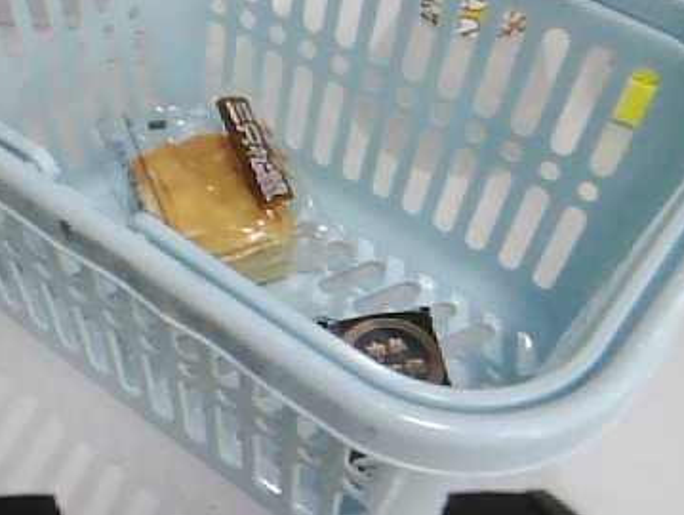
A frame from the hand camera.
Would you say the point at x=313, y=451 is behind the point at x=599, y=212, depth-wise, from the camera's view? Write 1 for yes and 0 for no.
Answer:
0
How far from the point at x=599, y=212 is the point at x=107, y=159 in cm? Digits only.
Answer:
25.8
What depth would a depth sensor at the camera report for the point at x=107, y=159 in cm? Digits only.
Answer:
51.3
What distance separates the point at x=237, y=266 from the camera in cm? Digits only.
Answer:
44.8
The point at x=477, y=319 further away than the point at x=178, y=464? Write 1 for yes and 0 for no.
Answer:
1
Is the point at x=505, y=124 less than 20 cm away from where the picture was taken? Write 1 for yes and 0 for no.
Answer:
0
Calculate the distance from the point at x=505, y=124 to the point at x=237, y=266. Use cm. Digits only.
Answer:
13.7
